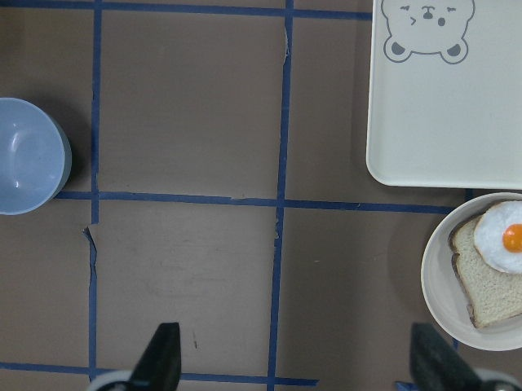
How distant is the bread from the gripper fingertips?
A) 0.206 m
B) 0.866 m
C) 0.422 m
C

